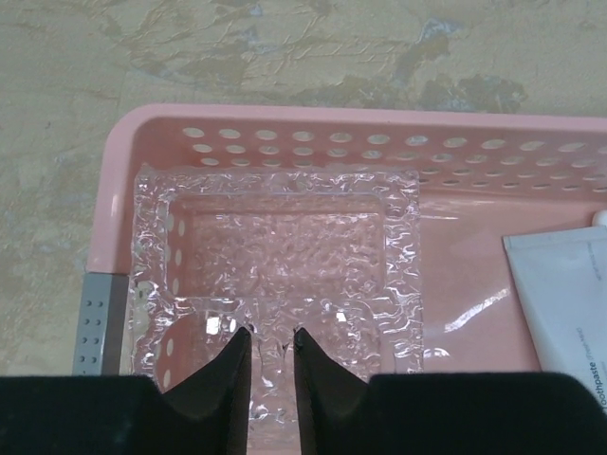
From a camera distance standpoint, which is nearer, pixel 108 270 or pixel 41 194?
pixel 108 270

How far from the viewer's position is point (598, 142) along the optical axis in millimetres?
160

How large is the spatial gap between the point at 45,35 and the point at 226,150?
0.568 ft

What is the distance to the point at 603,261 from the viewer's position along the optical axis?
0.698 feet

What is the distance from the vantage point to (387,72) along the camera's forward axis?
9.70 inches

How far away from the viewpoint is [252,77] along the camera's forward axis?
0.246 metres

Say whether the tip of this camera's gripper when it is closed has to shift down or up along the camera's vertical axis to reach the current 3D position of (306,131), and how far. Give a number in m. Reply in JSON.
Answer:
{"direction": "up", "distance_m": 0.075}

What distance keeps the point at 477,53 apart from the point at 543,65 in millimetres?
38

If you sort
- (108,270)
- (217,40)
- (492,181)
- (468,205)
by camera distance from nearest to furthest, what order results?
1. (108,270)
2. (492,181)
3. (468,205)
4. (217,40)

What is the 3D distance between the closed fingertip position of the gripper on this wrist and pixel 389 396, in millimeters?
113

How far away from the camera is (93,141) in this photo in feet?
0.782

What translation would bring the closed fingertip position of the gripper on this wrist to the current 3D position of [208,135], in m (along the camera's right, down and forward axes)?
(-0.028, -0.075, 0.020)

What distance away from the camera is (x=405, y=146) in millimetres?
169

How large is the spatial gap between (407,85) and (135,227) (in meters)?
0.176

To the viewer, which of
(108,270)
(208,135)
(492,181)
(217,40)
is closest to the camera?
(108,270)

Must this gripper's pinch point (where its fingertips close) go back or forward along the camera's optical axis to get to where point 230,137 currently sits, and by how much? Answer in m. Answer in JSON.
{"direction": "forward", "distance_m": 0.021}

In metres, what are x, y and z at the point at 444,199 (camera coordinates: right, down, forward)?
(0.076, -0.015, 0.228)

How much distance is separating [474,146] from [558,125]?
0.028 metres

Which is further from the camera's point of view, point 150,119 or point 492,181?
point 492,181

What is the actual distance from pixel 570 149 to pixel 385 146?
0.072 metres

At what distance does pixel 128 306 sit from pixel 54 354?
0.107 metres

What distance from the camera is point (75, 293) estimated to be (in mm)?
223

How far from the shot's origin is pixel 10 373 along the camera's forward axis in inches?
8.48

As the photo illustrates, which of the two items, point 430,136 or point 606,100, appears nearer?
point 430,136

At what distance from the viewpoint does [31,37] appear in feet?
0.822

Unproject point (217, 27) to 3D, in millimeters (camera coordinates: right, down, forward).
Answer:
(-53, -123, 251)

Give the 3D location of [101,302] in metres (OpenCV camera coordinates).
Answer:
(-0.071, 0.027, 0.141)
